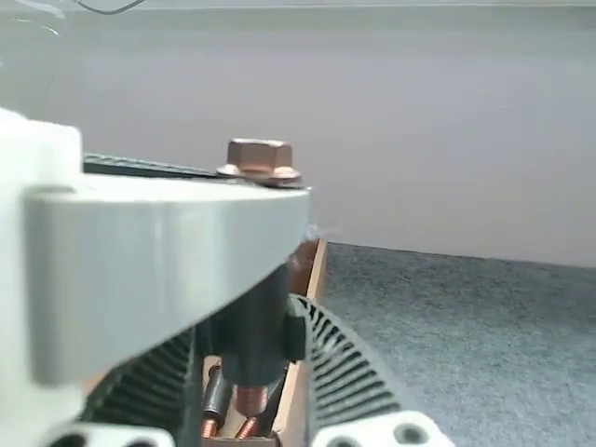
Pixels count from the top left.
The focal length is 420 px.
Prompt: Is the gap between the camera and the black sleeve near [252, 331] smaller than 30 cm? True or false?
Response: True

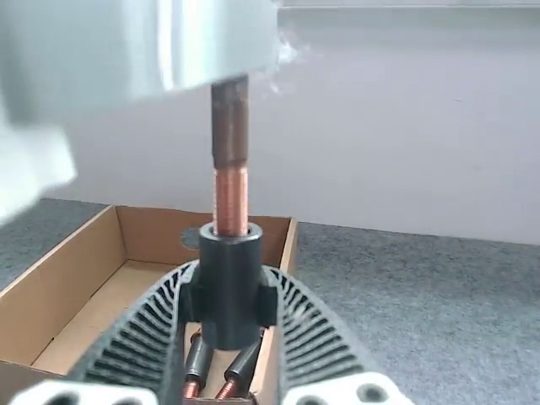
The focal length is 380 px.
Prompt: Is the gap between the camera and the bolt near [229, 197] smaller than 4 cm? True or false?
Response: False

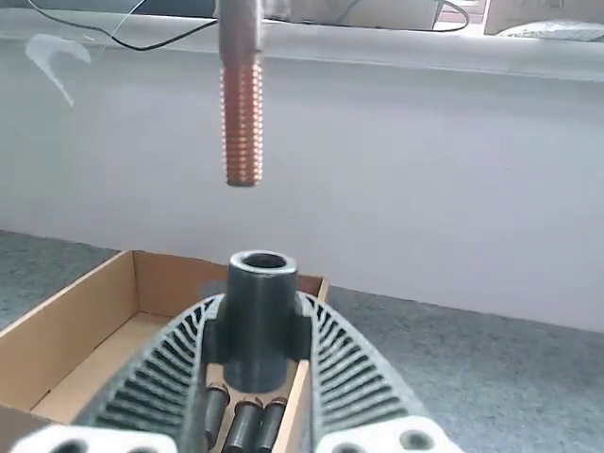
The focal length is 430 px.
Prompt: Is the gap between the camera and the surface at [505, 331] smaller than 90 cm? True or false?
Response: True

